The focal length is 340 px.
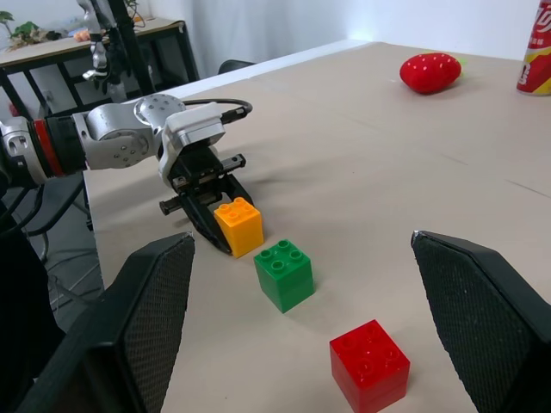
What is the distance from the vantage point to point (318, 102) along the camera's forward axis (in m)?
0.579

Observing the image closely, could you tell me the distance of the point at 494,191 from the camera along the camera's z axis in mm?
319

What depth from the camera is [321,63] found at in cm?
79.7

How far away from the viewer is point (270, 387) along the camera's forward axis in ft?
0.665

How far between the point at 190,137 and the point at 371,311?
192 millimetres

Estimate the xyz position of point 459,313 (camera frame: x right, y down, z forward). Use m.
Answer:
(0.043, 0.025, 0.079)

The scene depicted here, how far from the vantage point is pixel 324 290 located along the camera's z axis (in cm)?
25.8

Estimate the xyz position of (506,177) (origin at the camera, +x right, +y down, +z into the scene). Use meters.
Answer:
(0.230, -0.028, 0.334)

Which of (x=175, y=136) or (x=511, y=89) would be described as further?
(x=511, y=89)

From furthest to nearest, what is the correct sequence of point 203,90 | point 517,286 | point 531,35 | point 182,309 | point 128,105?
point 203,90 → point 531,35 → point 128,105 → point 182,309 → point 517,286

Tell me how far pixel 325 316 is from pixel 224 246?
0.354 ft

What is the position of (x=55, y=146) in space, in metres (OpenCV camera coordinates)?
(-0.203, -0.056, 0.317)

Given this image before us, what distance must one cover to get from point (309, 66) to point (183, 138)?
1.951 feet

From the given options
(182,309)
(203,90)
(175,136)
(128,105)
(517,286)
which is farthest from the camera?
(203,90)

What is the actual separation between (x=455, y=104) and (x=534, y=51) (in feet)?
0.400

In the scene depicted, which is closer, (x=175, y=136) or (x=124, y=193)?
(x=175, y=136)

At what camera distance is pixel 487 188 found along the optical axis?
0.326 m

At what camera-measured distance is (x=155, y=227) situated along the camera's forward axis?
0.356 metres

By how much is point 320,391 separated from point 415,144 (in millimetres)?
322

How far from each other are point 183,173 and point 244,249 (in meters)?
0.091

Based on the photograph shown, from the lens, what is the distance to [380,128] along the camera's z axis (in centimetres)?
46.8

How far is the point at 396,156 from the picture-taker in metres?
0.402

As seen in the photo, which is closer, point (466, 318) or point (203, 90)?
point (466, 318)
